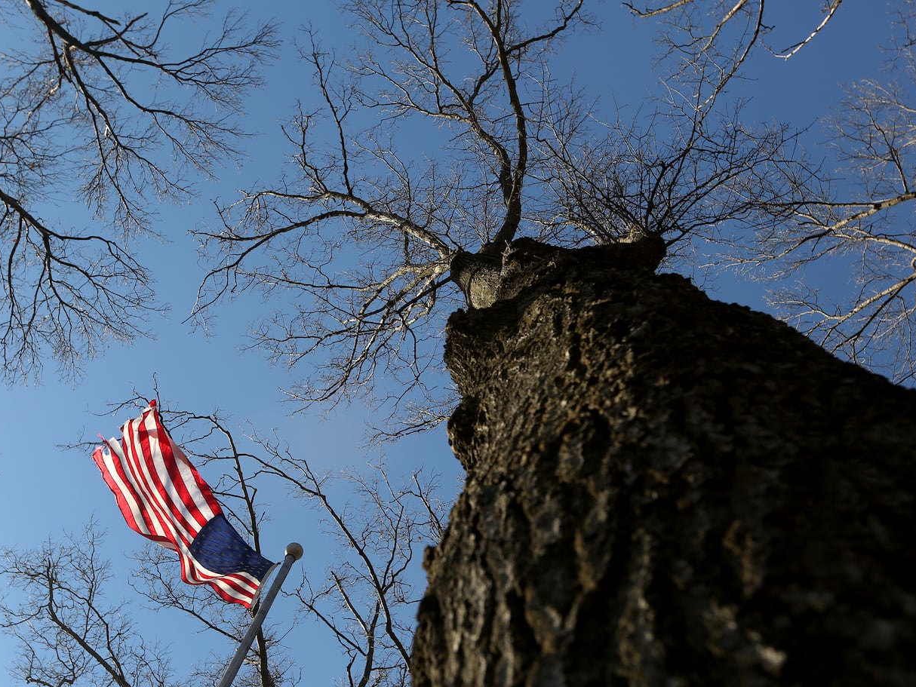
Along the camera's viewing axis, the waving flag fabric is 4.68m out.
